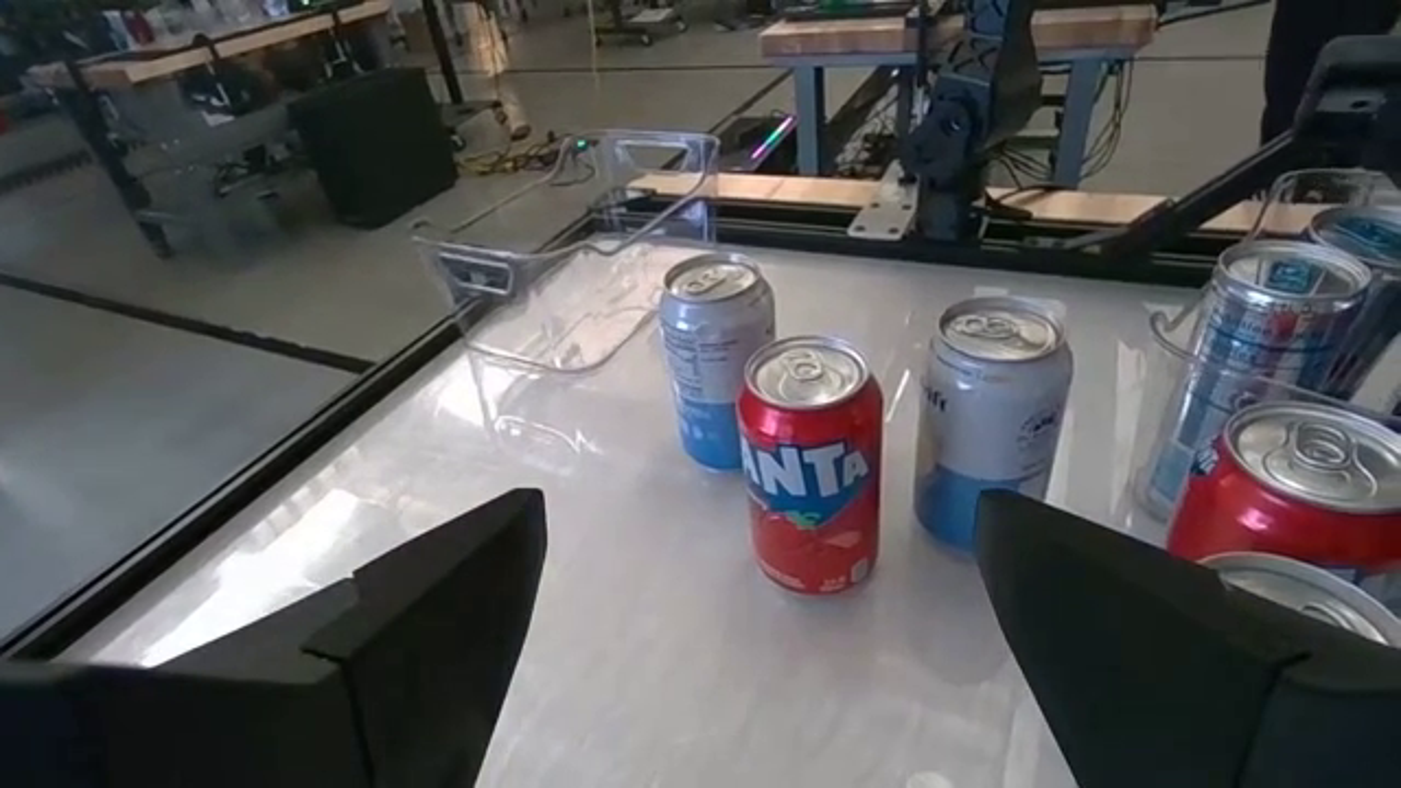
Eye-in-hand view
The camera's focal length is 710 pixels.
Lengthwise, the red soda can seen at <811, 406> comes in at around 12.3 cm.
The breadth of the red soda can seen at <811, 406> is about 6.0 cm.
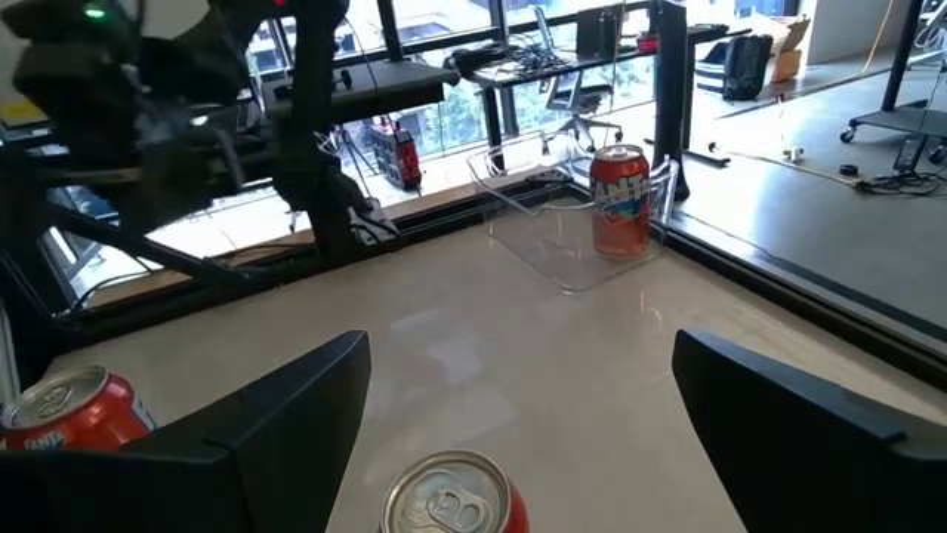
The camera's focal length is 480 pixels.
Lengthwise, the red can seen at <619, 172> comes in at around 12.5 cm.
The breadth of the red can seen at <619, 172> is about 6.2 cm.
